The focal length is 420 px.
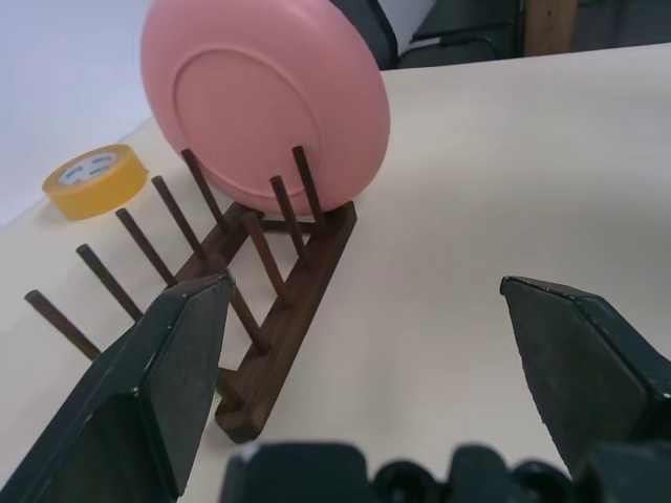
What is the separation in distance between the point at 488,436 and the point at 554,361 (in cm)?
13.6

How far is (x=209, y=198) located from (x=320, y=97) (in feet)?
0.45

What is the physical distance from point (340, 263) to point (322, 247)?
19 mm

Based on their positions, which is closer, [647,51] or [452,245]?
[452,245]

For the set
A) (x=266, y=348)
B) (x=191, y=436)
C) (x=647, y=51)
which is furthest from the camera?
(x=647, y=51)

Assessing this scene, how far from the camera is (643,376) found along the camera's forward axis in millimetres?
62

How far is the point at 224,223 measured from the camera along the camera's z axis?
350mm

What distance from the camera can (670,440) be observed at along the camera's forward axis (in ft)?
0.20

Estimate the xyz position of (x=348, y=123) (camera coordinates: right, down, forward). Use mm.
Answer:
(10, -83, 252)

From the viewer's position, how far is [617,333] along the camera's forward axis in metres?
0.07

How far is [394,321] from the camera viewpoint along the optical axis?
26.1cm

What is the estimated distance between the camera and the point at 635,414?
0.06 meters

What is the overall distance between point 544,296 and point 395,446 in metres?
0.14

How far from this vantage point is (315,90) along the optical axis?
24.0 cm

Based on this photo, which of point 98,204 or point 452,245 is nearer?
point 452,245

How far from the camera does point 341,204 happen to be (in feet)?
1.03

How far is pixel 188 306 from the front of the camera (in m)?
0.08

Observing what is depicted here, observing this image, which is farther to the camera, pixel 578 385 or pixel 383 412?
pixel 383 412

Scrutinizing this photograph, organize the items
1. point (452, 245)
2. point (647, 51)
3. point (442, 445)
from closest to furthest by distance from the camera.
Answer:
point (442, 445) → point (452, 245) → point (647, 51)

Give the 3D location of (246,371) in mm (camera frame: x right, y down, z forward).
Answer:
(-49, 64, 237)

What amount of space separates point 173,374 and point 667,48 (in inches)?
23.07

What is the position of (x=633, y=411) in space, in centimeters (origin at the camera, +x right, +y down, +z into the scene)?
(4.6, 2.3, 6.3)

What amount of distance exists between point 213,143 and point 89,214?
0.26m
